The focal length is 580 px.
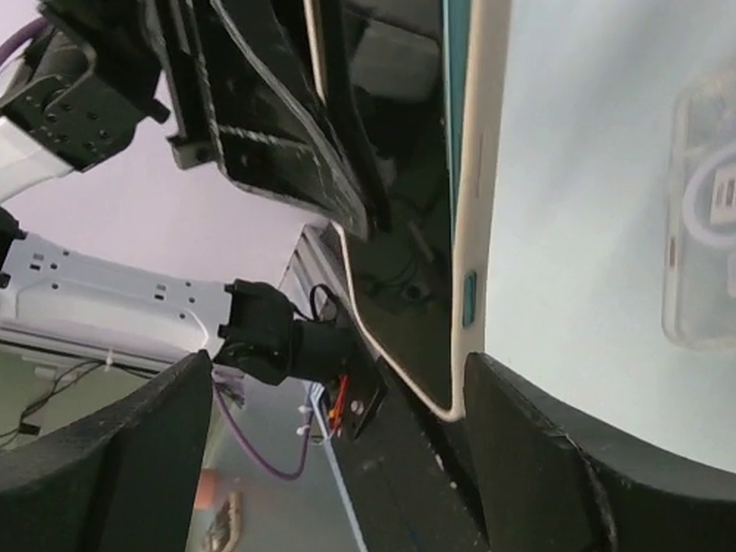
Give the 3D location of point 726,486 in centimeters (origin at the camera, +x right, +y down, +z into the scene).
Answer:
(4.0, 2.4, 6.5)

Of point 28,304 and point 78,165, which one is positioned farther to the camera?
point 28,304

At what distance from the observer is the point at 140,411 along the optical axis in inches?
3.86

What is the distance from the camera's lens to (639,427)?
1.000 feet

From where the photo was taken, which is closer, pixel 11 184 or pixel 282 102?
pixel 282 102

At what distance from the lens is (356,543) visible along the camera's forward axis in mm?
507

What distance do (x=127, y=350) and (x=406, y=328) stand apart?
0.777 metres

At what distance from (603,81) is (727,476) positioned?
0.385m

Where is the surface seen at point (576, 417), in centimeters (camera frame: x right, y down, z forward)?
(3.6, 2.4, 9.9)

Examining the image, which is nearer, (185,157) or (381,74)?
(381,74)

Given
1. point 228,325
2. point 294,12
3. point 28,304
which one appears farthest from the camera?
point 228,325

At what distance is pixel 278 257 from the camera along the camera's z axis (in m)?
0.903

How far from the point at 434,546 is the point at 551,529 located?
0.365 meters

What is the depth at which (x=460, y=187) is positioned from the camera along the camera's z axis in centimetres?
14.1

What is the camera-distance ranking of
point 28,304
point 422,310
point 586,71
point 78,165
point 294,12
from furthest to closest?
point 28,304, point 586,71, point 78,165, point 294,12, point 422,310

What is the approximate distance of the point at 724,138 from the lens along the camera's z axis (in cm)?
30.8

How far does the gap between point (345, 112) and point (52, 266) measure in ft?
1.308

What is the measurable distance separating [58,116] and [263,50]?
17.3 centimetres

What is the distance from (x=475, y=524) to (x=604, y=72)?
0.323m

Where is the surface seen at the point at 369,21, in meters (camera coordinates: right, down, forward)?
(0.000, -0.066, 0.151)

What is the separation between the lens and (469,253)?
0.494 feet

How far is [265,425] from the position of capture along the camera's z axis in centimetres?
80.7

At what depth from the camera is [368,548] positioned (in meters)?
0.488
